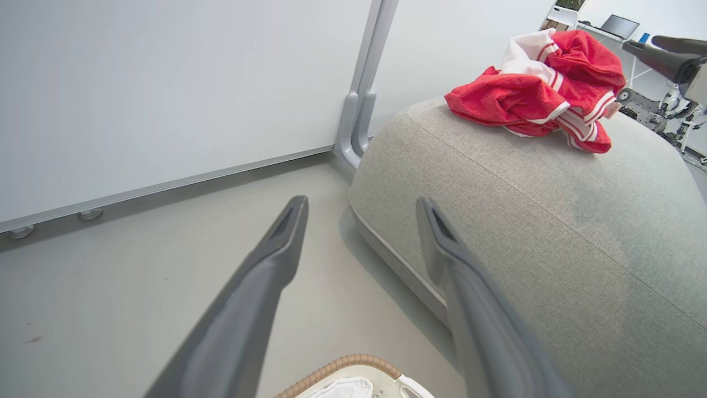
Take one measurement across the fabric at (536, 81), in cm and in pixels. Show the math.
Actual span ≈ 15.4 cm
Edges: (524, 136), (549, 29)
Apparent span = √((549 - 524)² + (136 - 29)²) = 110 px
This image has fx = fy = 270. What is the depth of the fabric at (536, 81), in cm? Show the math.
Distance from the camera = focal length · actual span / apparent span = 270 · 15.4 / 110 = 37.8 cm
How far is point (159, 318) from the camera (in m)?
0.42
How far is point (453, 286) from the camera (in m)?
0.07
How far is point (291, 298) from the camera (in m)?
0.50
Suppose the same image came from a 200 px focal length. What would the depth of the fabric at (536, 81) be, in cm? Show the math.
Distance from the camera = focal length · actual span / apparent span = 200 · 15.4 / 110 = 28.0 cm
